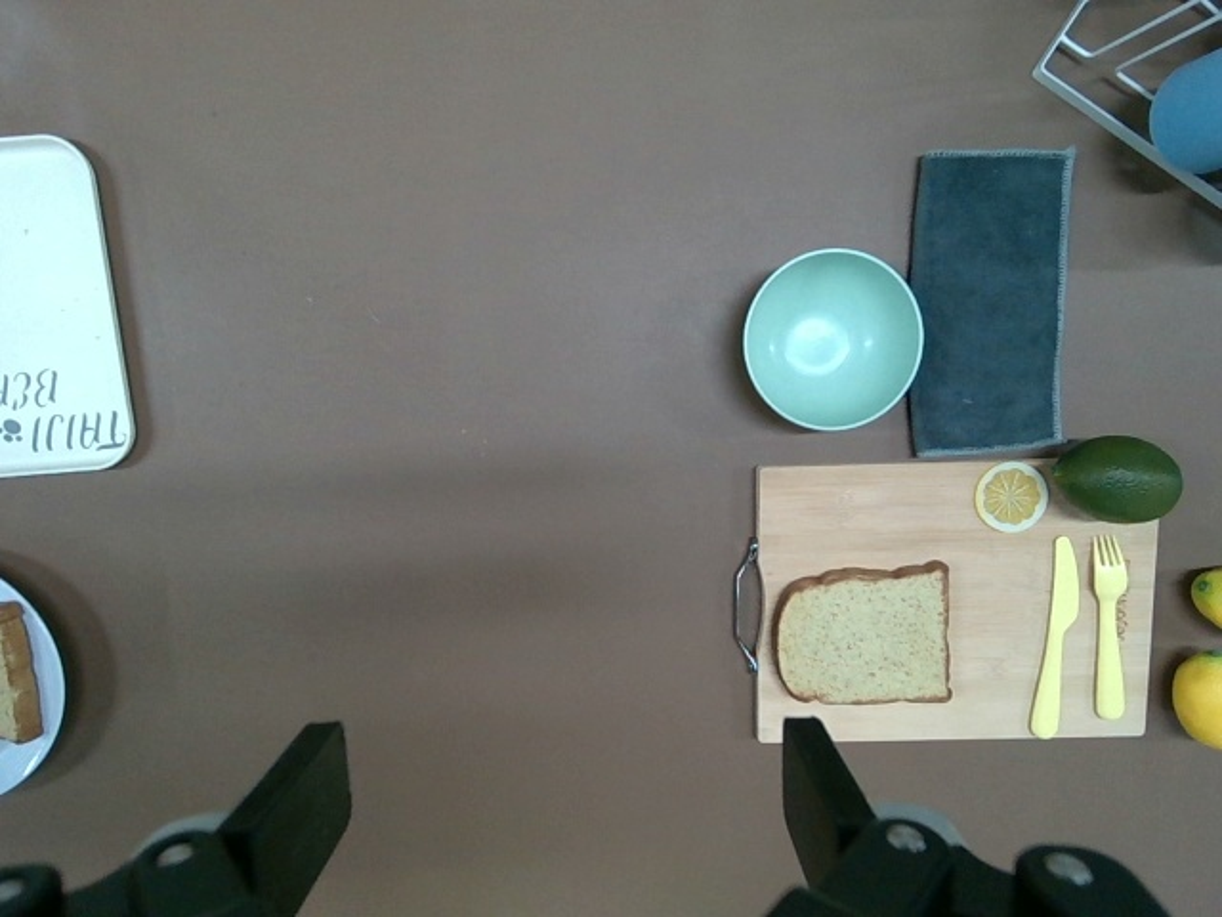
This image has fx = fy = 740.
Teleop here, how wide is the lemon slice so I can set the jaws? [cm] Reply in plain English.
Answer:
Close to 5.7 cm.
Teleop here, how wide is the pale green bowl so I can set the jaws? [cm] Reply in plain English.
Answer:
Close to 13.1 cm.
